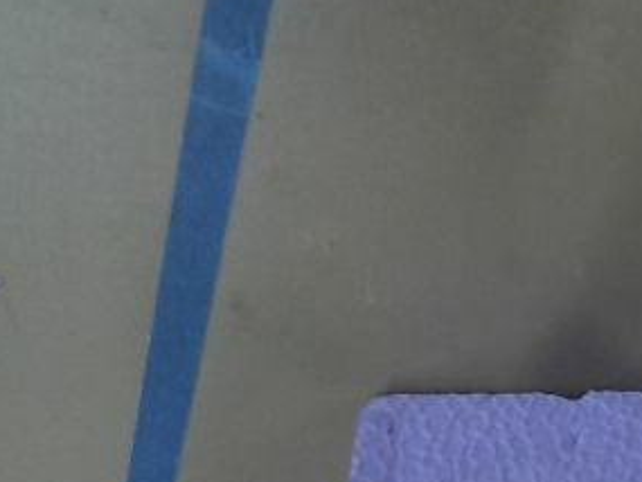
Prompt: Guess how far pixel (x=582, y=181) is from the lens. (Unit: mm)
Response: 164 millimetres

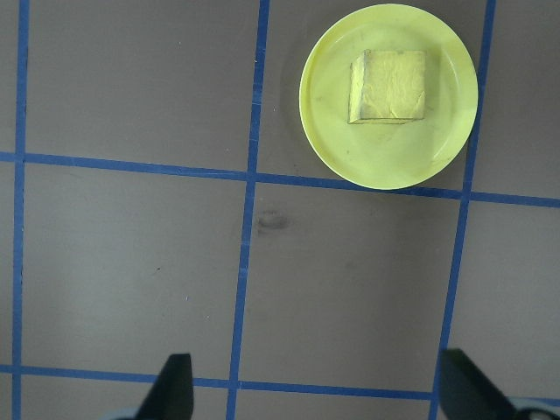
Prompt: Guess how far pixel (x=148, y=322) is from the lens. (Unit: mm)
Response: 449 millimetres

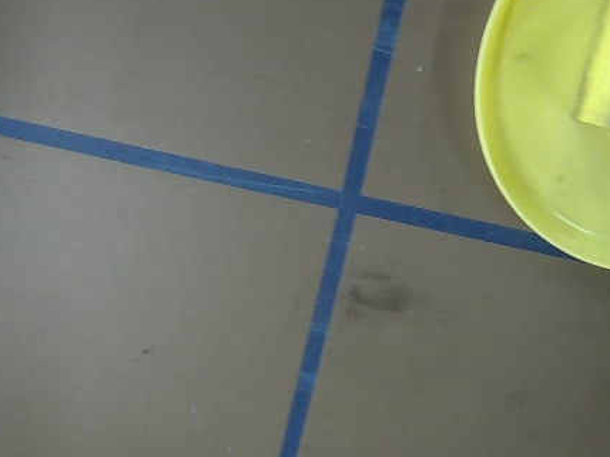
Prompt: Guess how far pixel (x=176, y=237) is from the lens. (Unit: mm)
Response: 355 millimetres

